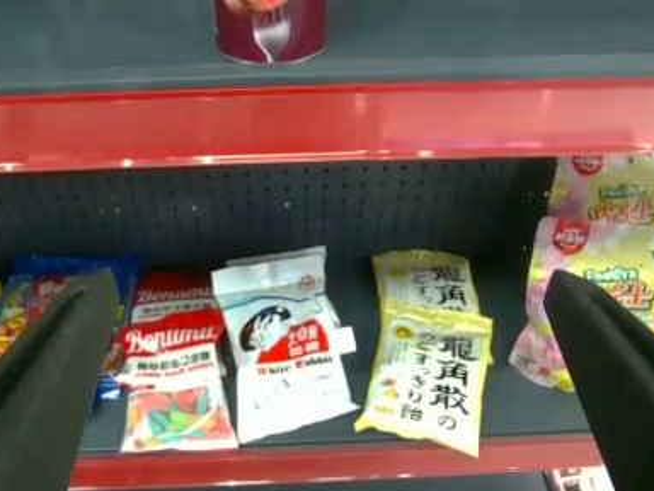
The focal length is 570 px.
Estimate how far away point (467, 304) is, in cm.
72.5
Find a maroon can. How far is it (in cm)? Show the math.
Position in the image: (271, 31)
Opposite edges: (217, 31), (324, 31)
Size in the image = 324 − 217 = 107 px
Actual size ≈ 6.1 cm
Depth = focal length × actual size ÷ size in the image = 570 × 6.1 ÷ 107 = 32.5 cm
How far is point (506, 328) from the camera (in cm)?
72.1
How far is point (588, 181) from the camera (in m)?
0.665
